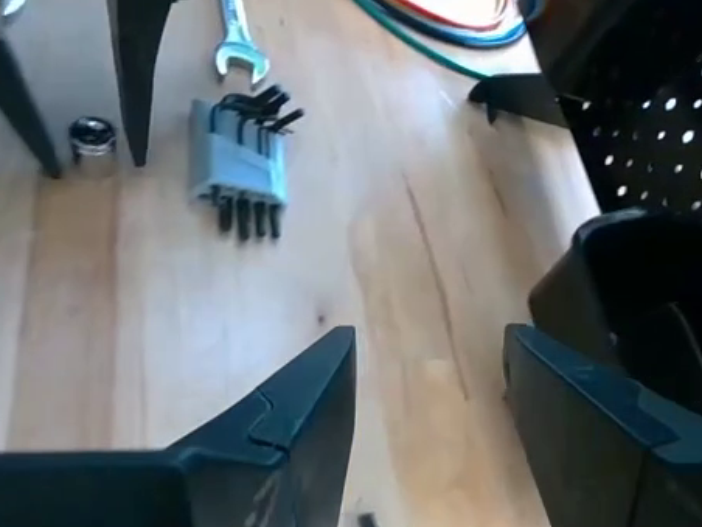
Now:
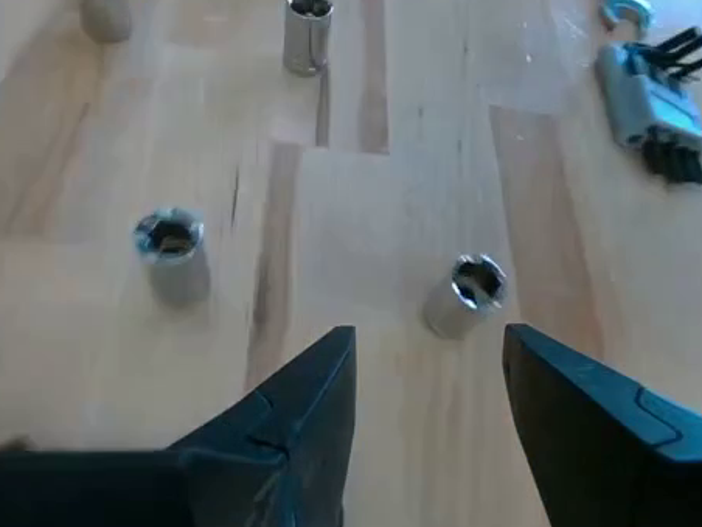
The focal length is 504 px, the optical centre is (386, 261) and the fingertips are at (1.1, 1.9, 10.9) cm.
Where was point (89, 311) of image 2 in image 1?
out of view
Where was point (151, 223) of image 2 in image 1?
out of view
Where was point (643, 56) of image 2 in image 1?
[234, 110]
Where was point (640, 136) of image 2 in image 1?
[206, 194]
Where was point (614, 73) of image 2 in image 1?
[198, 127]
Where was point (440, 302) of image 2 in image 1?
out of view
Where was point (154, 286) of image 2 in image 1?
out of view
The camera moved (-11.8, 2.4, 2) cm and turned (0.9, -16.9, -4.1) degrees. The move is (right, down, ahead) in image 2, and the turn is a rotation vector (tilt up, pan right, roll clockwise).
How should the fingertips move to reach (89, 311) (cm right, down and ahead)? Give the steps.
Same point in image 1: out of view, so can't triangulate
Depth ≈ 14.0 cm
Right of the camera = (x - centre x) * depth / focal length = (89 - 386) * 14.0 / 504 = -8.2 cm
Down from the camera = (y - centre y) * depth / focal length = (311 - 261) * 14.0 / 504 = 1.4 cm
From the fingertips = (right, down, depth) - fingertips = (-8.2, 1.4, 14.0) - (1.1, 1.9, 10.9) = (-9.3, -0.5, 3.1) cm
Between the fingers? no
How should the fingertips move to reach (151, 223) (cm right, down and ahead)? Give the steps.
Same point in image 1: out of view, so can't triangulate
Depth ≈ 12.8 cm
Right of the camera = (x - centre x) * depth / focal length = (151 - 386) * 12.8 / 504 = -6.0 cm
Down from the camera = (y - centre y) * depth / focal length = (223 - 261) * 12.8 / 504 = -1.0 cm
From the fingertips = (right, down, depth) - fingertips = (-6.0, -1.0, 12.8) - (1.1, 1.9, 10.9) = (-7.1, -2.9, 1.9) cm
Between the fingers? no
